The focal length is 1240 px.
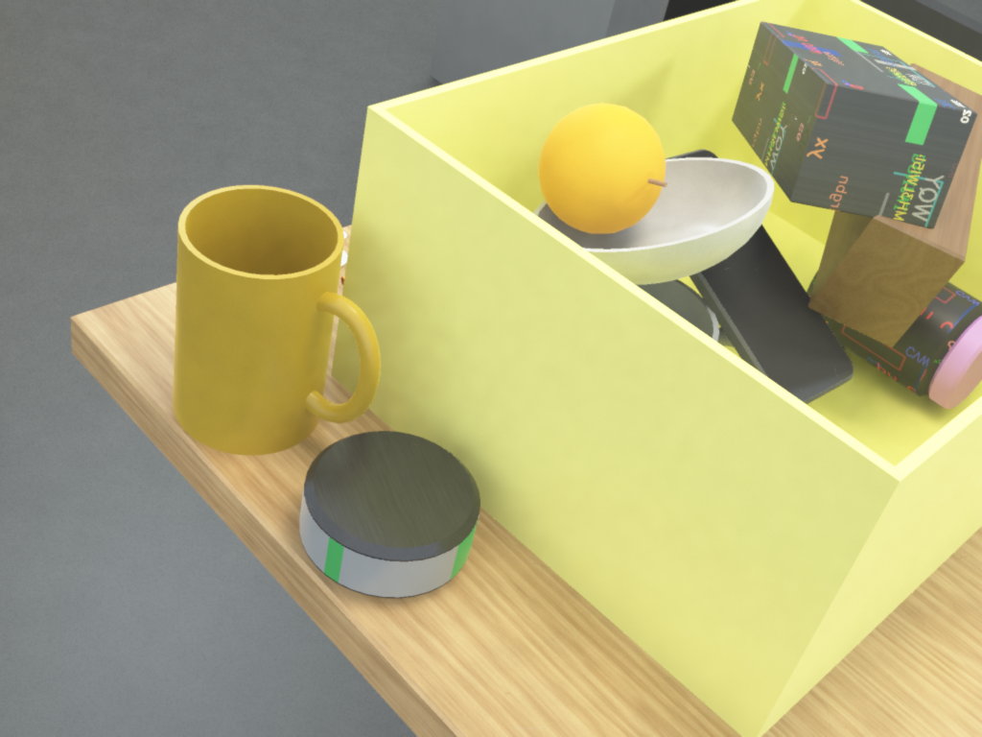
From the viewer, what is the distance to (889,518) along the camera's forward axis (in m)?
0.479

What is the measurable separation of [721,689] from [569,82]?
337 mm

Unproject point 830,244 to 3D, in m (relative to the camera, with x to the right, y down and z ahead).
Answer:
(0.196, -0.072, 0.713)

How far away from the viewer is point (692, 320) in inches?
26.48

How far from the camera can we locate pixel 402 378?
0.649m

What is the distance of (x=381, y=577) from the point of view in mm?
568

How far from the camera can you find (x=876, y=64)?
683 millimetres

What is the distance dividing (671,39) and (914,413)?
0.897 feet

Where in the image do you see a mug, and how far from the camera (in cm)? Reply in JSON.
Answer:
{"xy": [262, 321], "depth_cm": 58.2}

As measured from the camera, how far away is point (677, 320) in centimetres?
50.3

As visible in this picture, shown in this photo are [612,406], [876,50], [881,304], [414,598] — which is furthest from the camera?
[876,50]

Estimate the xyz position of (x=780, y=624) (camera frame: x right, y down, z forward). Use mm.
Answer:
(121, 107, 519)

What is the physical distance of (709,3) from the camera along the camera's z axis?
2.538m

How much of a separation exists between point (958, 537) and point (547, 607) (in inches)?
9.14

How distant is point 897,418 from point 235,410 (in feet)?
1.321

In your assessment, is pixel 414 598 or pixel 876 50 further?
pixel 876 50

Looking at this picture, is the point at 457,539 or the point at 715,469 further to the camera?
the point at 457,539

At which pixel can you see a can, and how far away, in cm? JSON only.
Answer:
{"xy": [388, 513], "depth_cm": 57.6}

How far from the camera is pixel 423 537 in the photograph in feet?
1.866
